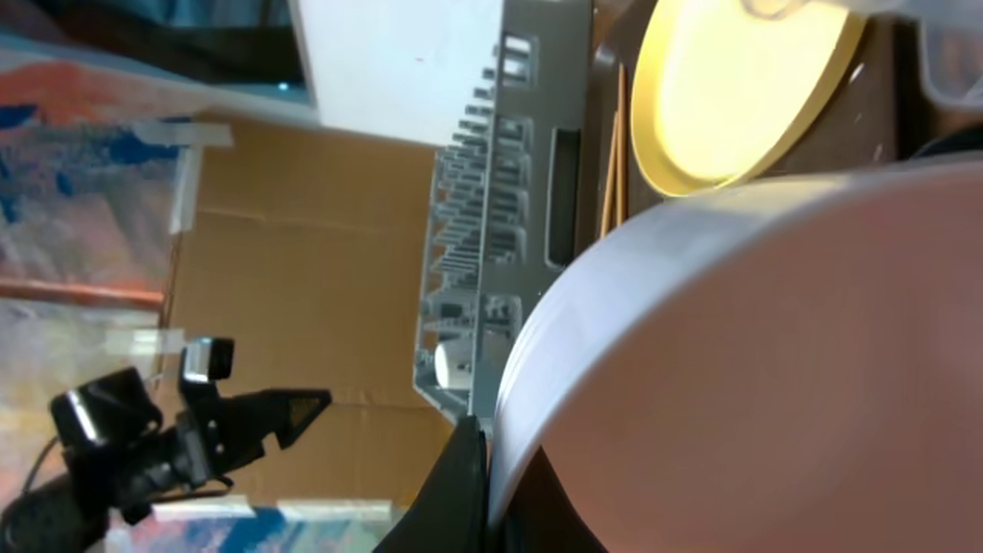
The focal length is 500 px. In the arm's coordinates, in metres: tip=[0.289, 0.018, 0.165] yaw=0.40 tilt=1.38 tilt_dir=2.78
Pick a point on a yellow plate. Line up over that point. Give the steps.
Yellow plate: pixel (739, 74)
Going straight down, the gripper lands at: (870, 454)
Error right in the picture ≈ -0.100 m
Error up in the picture ≈ 0.208 m
Picture right, in the arm's axes = (cos(yaw), sin(yaw)) = (cos(0.40), sin(0.40)) = (0.921, 0.389)
Picture up, in the arm's axes = (-sin(yaw), cos(yaw)) = (-0.389, 0.921)
Move = error right * picture right + error up * picture up = -0.100 * (0.921, 0.389) + 0.208 * (-0.389, 0.921) = (-0.173, 0.153) m
New position = tip + move = (0.289, 0.018) + (-0.173, 0.153) = (0.116, 0.171) m
Distance to move = sqrt((-0.173)^2 + 0.153^2) = 0.231 m
Lined up before the move (within 0.02 m)? 0.231 >= 0.02, so no
